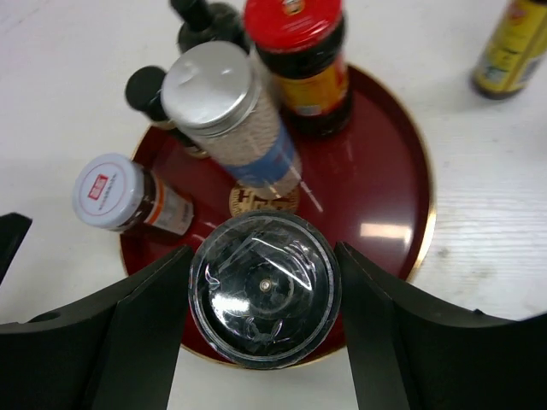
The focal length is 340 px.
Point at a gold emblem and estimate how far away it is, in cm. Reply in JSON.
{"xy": [244, 201], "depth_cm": 33.4}
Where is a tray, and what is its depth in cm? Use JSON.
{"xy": [365, 190], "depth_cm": 30.5}
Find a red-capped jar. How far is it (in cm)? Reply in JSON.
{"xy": [299, 34], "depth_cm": 20.6}
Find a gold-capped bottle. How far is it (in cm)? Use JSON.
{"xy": [511, 57], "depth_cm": 24.8}
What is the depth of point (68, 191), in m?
0.408
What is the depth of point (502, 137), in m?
0.288
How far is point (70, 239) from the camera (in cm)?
38.7
